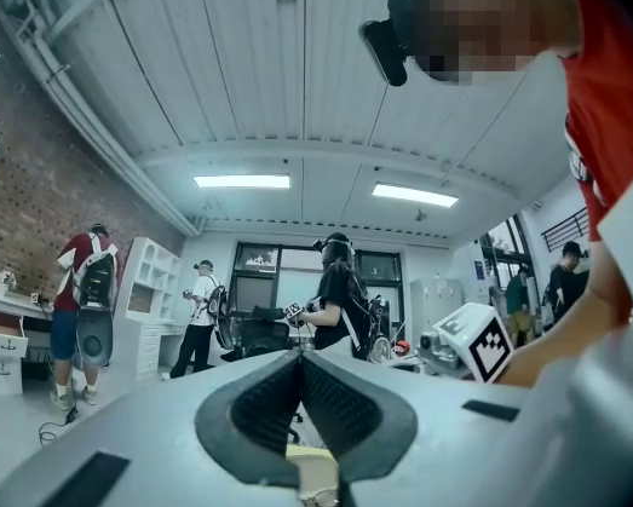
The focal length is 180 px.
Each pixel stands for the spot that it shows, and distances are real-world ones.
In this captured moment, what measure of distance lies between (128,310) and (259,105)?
124.97 inches

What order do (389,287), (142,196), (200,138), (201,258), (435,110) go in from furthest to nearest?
(389,287)
(201,258)
(142,196)
(200,138)
(435,110)

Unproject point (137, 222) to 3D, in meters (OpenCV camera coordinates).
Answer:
(-2.692, -0.505, 1.998)

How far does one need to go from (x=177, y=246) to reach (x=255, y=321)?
2657mm

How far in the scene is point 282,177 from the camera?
1.922 m

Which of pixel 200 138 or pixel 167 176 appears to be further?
pixel 167 176

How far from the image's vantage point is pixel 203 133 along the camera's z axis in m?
1.660

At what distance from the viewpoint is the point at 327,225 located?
12.070 feet

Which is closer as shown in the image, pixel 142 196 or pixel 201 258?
pixel 142 196

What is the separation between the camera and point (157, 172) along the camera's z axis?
206.0 centimetres

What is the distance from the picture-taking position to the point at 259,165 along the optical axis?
220.5cm

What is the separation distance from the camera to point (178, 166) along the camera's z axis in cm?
204.0

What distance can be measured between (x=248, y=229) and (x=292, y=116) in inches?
93.57

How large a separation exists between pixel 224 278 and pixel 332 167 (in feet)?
8.755

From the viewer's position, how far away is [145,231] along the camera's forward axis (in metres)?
2.191

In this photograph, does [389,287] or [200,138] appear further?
[389,287]

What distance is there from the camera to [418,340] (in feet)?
9.393

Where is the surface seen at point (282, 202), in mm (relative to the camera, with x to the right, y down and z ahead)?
(-562, -865, 2988)

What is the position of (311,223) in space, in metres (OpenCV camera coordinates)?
(-0.092, -0.606, 3.617)

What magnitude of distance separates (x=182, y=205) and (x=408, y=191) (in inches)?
148.72

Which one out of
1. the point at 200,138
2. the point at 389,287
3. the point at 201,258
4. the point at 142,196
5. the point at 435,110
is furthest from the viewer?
the point at 389,287

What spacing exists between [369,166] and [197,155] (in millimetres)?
2116

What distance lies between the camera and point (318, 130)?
1758 millimetres
